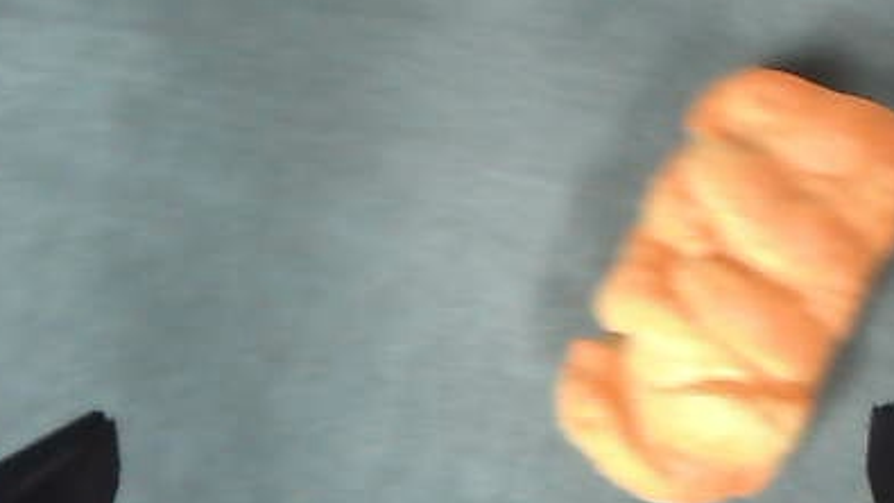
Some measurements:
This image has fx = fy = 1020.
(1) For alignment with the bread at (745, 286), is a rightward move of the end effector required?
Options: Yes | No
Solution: Yes
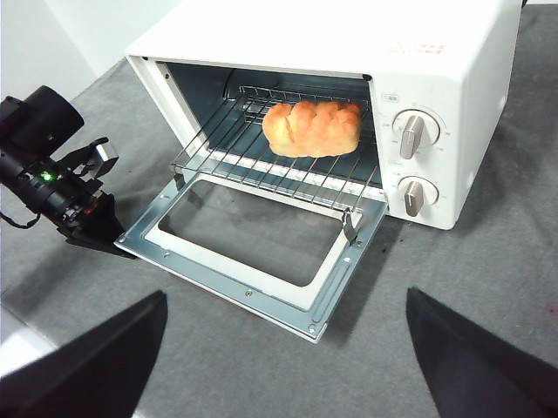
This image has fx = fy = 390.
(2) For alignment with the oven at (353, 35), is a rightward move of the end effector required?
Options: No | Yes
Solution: Yes
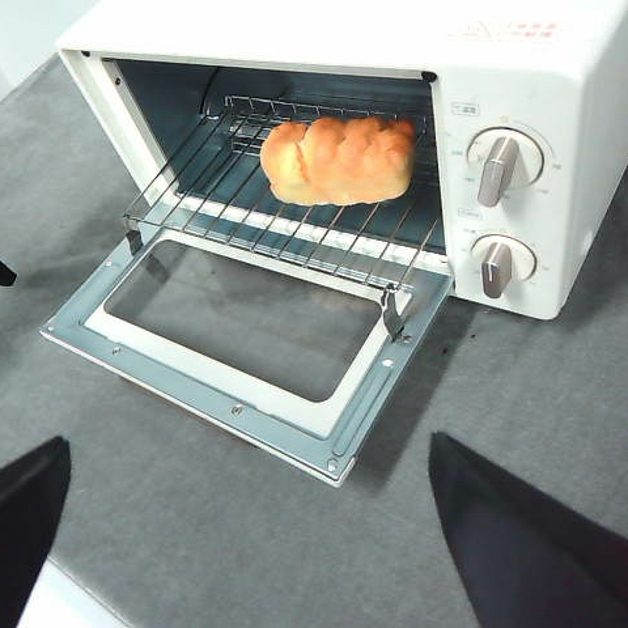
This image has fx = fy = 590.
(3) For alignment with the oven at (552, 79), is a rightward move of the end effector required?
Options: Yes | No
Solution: Yes
